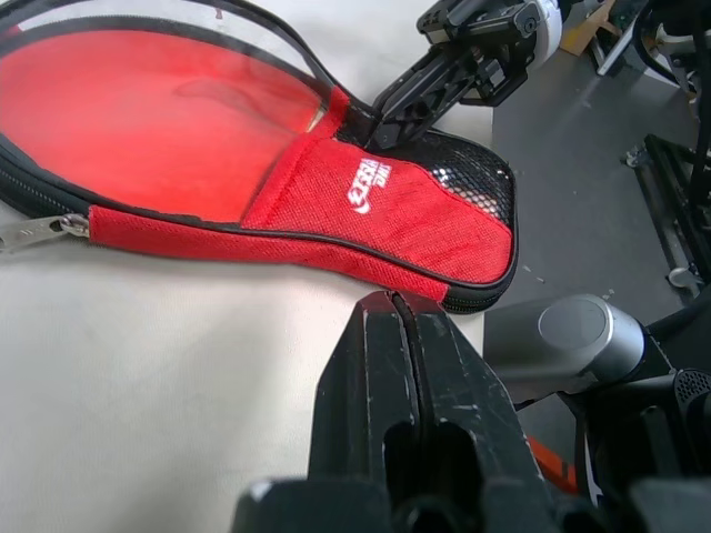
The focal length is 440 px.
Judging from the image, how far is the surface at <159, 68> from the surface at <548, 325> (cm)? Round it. Looks like 35 cm.
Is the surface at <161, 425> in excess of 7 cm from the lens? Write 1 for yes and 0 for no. 1
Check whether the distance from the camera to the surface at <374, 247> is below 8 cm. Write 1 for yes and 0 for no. 0
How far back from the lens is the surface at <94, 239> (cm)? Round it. Roughly 16 cm.
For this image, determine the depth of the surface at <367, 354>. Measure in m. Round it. About 0.07 m from the camera.
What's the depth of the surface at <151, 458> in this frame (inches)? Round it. Depth: 5 in.
